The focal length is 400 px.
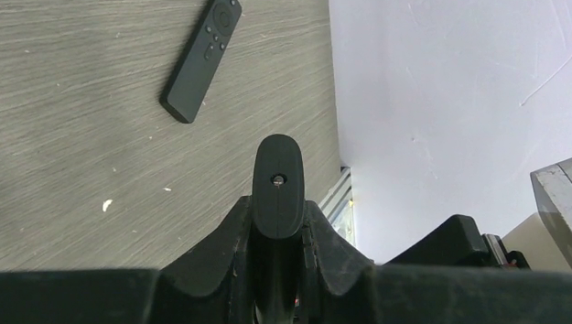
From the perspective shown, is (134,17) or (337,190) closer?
(134,17)

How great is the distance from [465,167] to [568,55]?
0.765 feet

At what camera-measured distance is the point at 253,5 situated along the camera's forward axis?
1.533 feet

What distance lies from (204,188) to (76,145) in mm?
150

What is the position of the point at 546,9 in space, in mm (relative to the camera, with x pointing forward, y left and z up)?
(575, -383, 224)

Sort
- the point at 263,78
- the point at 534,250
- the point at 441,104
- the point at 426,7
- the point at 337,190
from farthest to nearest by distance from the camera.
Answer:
1. the point at 337,190
2. the point at 441,104
3. the point at 426,7
4. the point at 263,78
5. the point at 534,250

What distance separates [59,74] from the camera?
26.1cm

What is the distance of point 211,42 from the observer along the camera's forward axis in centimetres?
38.3

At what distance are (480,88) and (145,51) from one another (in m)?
0.549

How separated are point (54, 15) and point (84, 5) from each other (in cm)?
2.6

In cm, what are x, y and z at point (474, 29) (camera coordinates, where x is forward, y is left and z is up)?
(62.3, -29.9, 21.0)

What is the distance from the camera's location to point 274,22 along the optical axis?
515 mm

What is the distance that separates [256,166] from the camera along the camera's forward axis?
0.115 m

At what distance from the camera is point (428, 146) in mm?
726

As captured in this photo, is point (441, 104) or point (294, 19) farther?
point (441, 104)

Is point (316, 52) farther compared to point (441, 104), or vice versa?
point (441, 104)

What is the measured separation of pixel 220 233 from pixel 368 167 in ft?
2.342

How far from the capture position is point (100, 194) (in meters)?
0.295

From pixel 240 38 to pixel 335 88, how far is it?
32.8 centimetres

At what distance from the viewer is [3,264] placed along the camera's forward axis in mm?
237

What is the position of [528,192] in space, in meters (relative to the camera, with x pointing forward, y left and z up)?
(0.684, -0.419, -0.053)

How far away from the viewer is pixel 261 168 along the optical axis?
0.375 feet

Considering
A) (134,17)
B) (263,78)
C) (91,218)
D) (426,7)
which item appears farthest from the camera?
(426,7)
